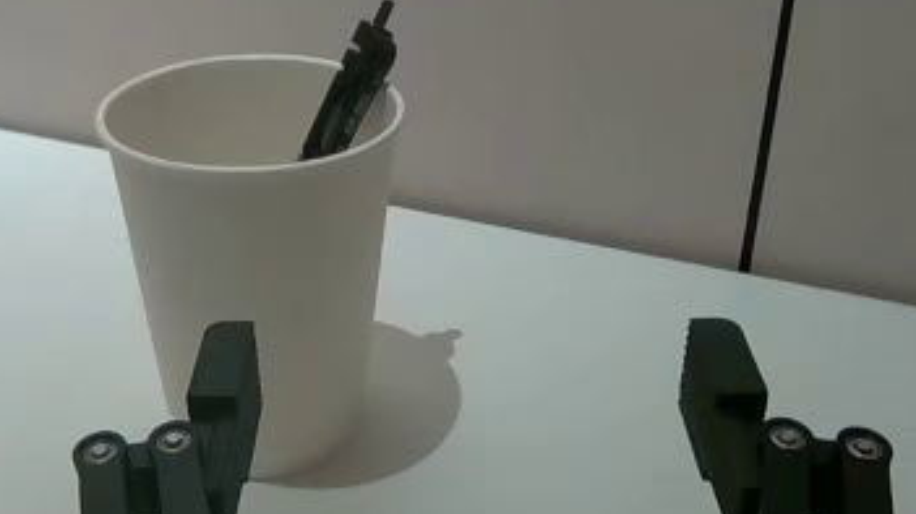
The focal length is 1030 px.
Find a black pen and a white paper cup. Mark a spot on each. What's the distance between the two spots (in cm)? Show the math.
Black pen: pixel (369, 56), depth ≈ 31.2 cm
White paper cup: pixel (259, 236), depth ≈ 27.0 cm
Difference across the image ≈ 5.7 cm
Depth difference = 31.2 - 27.0 = 4.2 cm
Straight-line distance = √(difference across the image² + depth difference²) = √(5.7² + 4.2²) = 7.1 cm
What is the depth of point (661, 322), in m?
0.401
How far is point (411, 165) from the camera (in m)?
0.482
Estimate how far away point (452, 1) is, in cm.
44.2
